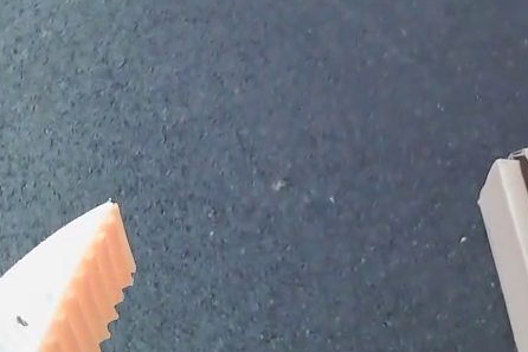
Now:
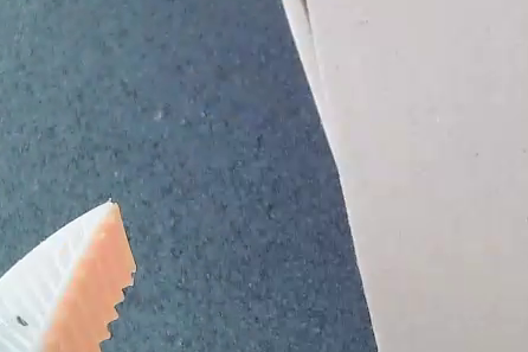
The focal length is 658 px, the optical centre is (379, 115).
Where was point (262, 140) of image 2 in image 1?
[394, 244]
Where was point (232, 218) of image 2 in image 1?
[343, 315]
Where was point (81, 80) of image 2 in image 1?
[185, 115]
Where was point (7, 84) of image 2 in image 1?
[86, 90]
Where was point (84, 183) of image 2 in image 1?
[168, 232]
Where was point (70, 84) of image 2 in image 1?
[171, 115]
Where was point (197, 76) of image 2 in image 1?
[332, 154]
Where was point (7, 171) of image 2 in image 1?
[67, 187]
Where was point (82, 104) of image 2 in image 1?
[182, 143]
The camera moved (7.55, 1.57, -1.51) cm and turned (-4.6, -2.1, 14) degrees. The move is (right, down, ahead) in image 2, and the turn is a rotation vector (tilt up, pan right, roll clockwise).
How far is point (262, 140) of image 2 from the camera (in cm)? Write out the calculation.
In image 1: (394, 244)
Lens distortion: small
Corrected for the turn = (394, 244) rotated by (4.6, 2.1, -14) degrees = (442, 180)
Shift in x = 442 - 262 = 180 px
Pixels from centre = 442 - 379 = 63 px
Depth = (focal length * move right - pixels from centre * move ahead) / shift = (658 * 7.55 - 63 * (-1.51)) / 180 = (4967.9 - (-95.13)) / 180 = 5063.03 / 180 = 28.1 cm
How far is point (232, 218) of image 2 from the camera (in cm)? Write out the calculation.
In image 1: (343, 315)
Lens distortion: too large to triangulate
Depth by eye ~ 27.2 cm
